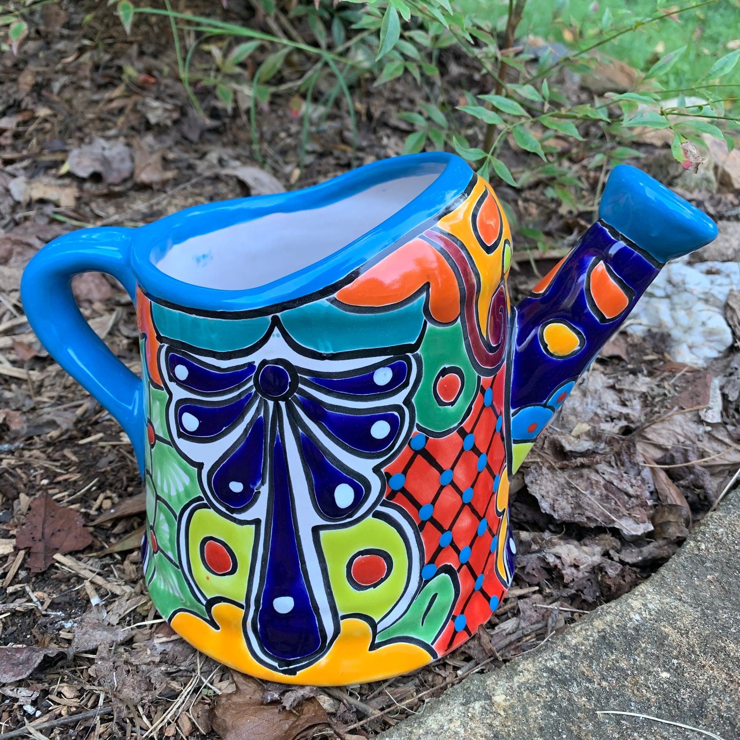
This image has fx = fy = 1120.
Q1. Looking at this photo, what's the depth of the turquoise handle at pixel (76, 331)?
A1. That's 52.7 centimetres.

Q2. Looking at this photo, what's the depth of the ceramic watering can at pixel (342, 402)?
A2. That's 44.5 centimetres.

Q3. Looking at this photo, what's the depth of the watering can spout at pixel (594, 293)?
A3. That's 48.8 centimetres.

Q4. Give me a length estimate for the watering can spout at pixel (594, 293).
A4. 14.0 centimetres.

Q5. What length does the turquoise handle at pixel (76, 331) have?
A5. Probably 11.3 centimetres.

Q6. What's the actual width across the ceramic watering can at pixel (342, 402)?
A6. I'd say 26.7 centimetres.

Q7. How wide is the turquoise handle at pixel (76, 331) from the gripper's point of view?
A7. Around 4.8 centimetres across.

